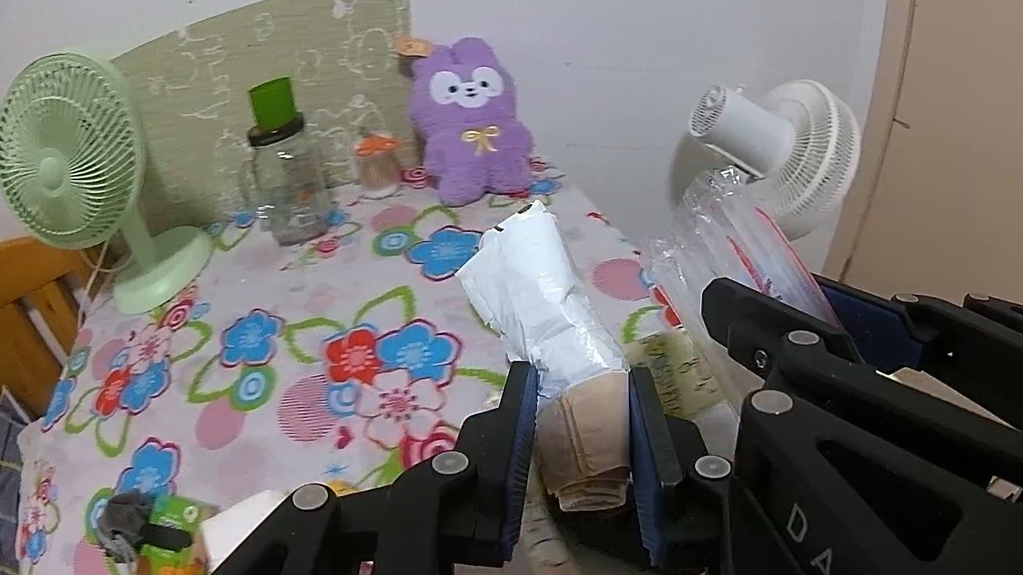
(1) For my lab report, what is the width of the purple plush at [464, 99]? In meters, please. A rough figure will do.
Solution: 0.12
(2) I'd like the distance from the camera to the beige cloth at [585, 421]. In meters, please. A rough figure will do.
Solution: 0.11
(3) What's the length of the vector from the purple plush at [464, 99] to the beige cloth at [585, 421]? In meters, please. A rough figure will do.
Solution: 0.49
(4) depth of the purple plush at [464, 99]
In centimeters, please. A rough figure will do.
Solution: 52
